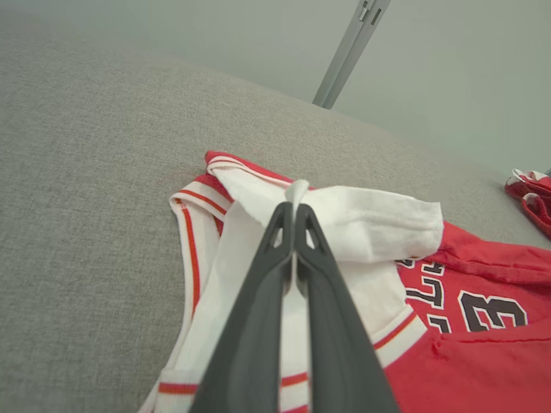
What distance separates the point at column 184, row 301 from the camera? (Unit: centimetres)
Estimated at 14.7 cm.
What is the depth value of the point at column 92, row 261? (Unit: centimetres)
It's 14.3 cm away.
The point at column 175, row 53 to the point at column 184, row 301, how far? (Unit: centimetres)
Roughly 62.3 cm in a straight line.
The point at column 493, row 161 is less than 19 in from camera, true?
Nope.
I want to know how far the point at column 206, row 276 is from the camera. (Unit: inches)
6.2 in, roughly.
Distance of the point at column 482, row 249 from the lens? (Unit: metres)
About 0.242 m from the camera.
